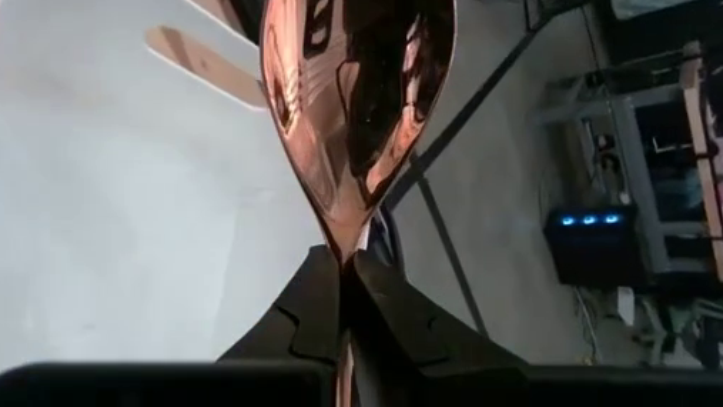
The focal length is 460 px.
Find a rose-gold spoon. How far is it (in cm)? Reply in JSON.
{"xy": [360, 22], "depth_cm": 9.2}
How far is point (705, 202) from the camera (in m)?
2.627
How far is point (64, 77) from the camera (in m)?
0.187
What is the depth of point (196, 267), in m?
0.218
